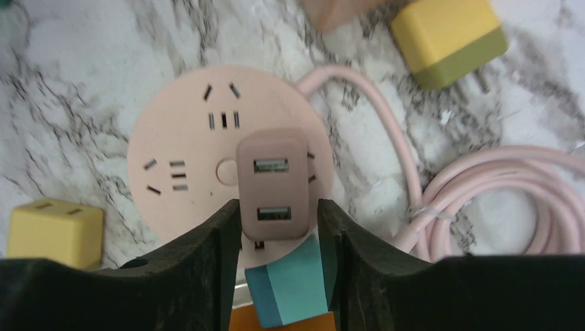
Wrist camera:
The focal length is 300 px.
the round pink socket hub offset from fingertips along pointing direction: 2.5 centimetres
the teal plug near (293, 283) observed depth: 16.8 centimetres
fingertips to the pink USB plug near (272, 181): 4.0 centimetres
